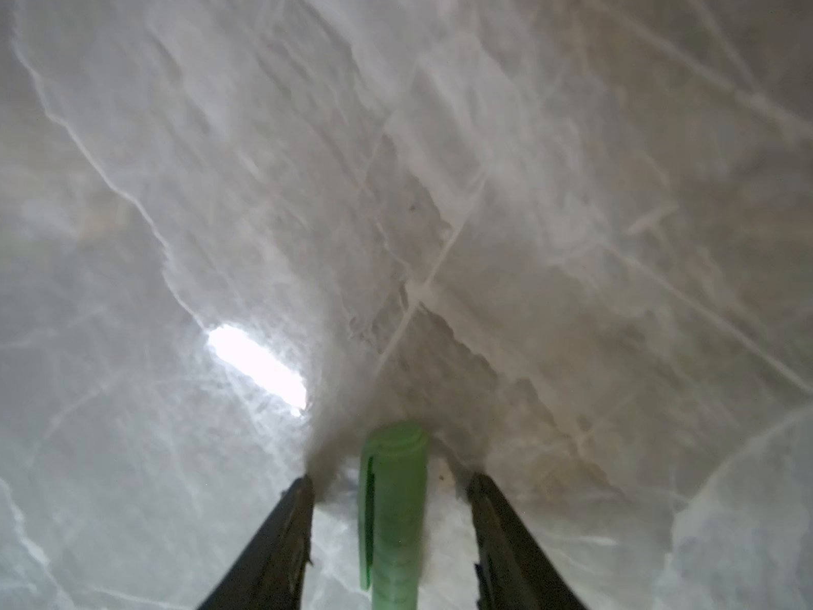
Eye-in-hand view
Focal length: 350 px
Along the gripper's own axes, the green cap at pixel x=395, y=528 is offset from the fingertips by 0.1 inches to the right, 0.1 inches down and 0.3 inches back.
